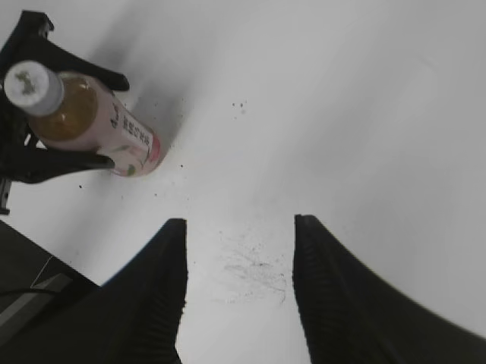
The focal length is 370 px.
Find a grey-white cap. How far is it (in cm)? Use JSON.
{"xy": [33, 87], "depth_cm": 23.1}
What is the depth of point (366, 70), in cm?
43.7
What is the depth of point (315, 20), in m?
0.45
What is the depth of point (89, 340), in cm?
6.1
